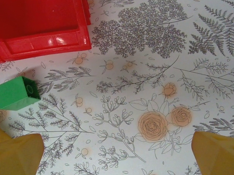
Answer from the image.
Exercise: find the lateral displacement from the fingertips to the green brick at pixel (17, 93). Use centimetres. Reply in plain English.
In the left-right direction, the green brick at pixel (17, 93) is displaced from the claw by 12.5cm to the left.
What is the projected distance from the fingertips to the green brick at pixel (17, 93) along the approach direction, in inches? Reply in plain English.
The fingertips would draw level with the green brick at pixel (17, 93) after a forward move of 3.8in.
